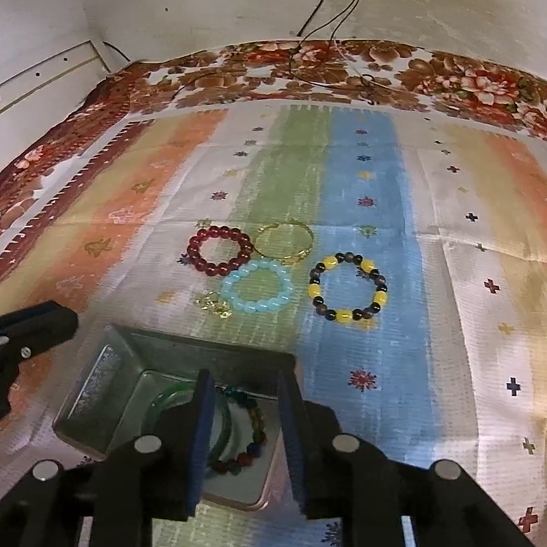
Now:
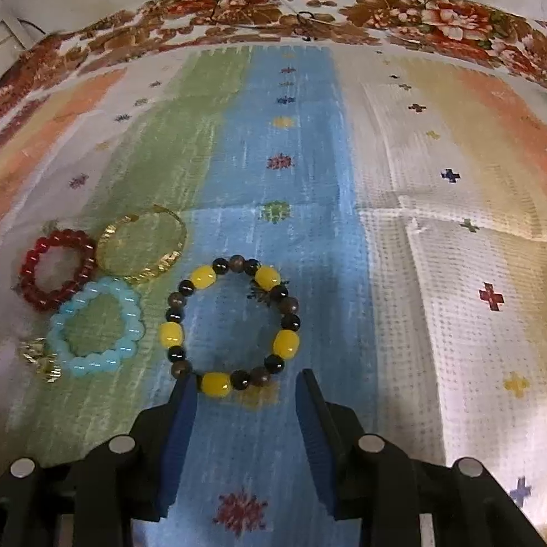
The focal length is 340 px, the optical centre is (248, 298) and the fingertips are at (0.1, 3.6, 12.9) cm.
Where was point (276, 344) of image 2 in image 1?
[376, 297]
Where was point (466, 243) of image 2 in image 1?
[478, 257]
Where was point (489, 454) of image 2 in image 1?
[491, 359]
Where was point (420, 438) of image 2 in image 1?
[452, 345]
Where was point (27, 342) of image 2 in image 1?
[200, 294]
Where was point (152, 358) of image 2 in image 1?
[301, 304]
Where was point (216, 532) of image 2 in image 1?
[350, 390]
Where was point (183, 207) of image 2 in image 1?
[308, 222]
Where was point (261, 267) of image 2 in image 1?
[364, 260]
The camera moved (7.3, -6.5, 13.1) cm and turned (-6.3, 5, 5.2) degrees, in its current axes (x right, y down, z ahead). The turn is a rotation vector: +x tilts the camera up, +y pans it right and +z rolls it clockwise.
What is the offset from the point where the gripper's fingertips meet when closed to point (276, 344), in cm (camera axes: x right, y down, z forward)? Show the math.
Match in image 1: (376, 297)
Lens distortion: small
Without the rotation = (376, 297) rotated by (6.3, -5, -5.2) degrees = (342, 250)
Disparity in y = 250 - 344 = -94 px
Pixels from centre = 250 - 298 = -48 px
Depth = (focal length * move down - pixels from centre * move ahead) / disparity = (340 * (-6.5) - (-48) * 13.1) / (-94) = (-2210 - (-628.8)) / (-94) = -1581.2 / (-94) = 16.8 cm
Right of the camera = (x - centre x) * depth / focal length = (276 - 248) * 16.8 / 340 = 1.4 cm
Down from the camera = (y - centre y) * depth / focal length = (344 - 298) * 16.8 / 340 = 2.3 cm
Offset = (right, down, depth) - fingertips = (1.4, 2.3, 16.8) - (0.1, 3.6, 12.9) = (1.3, -1.3, 3.9) cm
Between the fingers? no
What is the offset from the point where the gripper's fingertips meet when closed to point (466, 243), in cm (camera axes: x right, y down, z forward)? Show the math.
Match in image 1: (478, 257)
Lens distortion: too large to triangulate
Depth ~ 18.9 cm
Right of the camera ~ 14.5 cm
Down from the camera ~ -3.7 cm
Offset = (right, down, depth) - fingertips = (14.5, -3.7, 18.9) - (0.1, 3.6, 12.9) = (14.4, -7.3, 6.0) cm
Between the fingers? no
